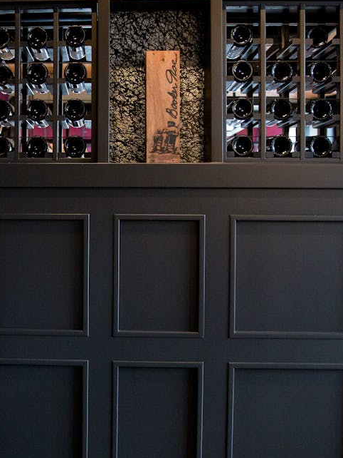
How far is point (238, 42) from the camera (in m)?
1.927
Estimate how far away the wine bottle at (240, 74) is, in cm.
191.4
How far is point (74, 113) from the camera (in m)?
1.920
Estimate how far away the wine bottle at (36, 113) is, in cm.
192.6
